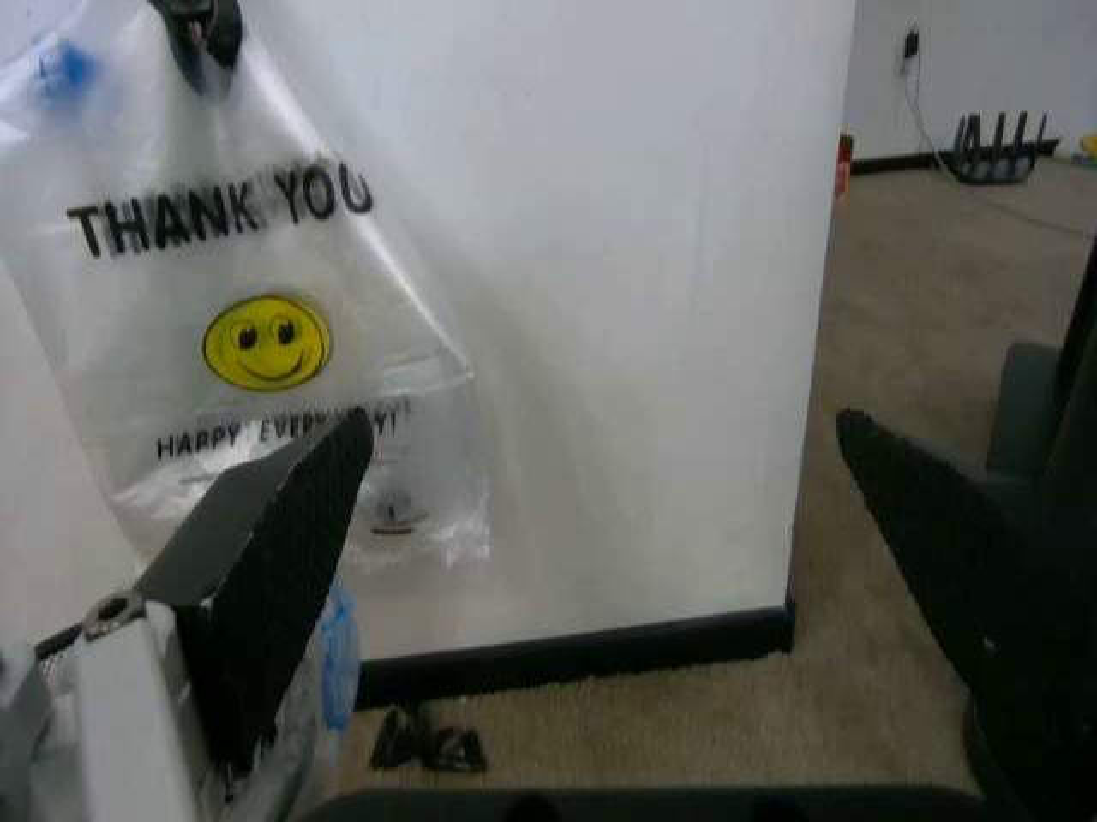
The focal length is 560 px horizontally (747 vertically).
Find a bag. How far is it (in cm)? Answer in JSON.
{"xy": [223, 290], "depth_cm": 45.0}
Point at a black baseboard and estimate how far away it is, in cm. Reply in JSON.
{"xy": [751, 634], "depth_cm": 65.0}
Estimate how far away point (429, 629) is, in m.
0.62
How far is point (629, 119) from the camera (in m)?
0.46
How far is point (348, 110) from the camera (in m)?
0.44
